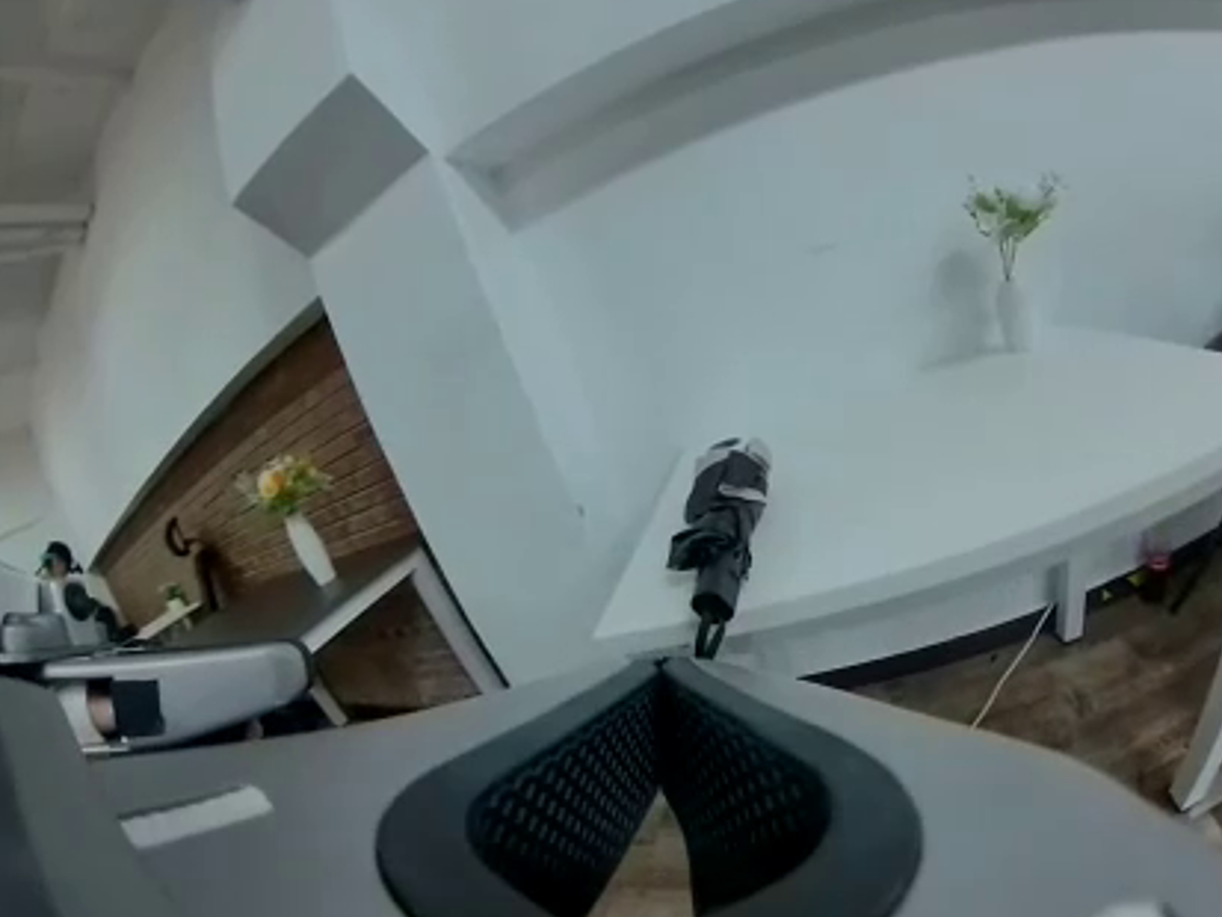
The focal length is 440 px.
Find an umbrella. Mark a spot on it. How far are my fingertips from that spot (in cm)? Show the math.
Where the fingertips would meet: pixel (631, 655), depth ≈ 10.7 cm
Umbrella: pixel (720, 528), depth ≈ 39.5 cm
Ahead = object depth - fingertip depth = 39.5 - 10.7 = 28.8 cm
Right of the fingertips ≈ 6.2 cm
Down from the fingertips ≈ 2.1 cm
Total distance = sqrt(ahead^2 + right^2 + down^2) = sqrt(28.8^2 + 6.2^2 + 2.1^2) = 29.5 cm
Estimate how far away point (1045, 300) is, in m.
0.704
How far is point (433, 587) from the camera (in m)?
1.212
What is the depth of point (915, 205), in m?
0.726
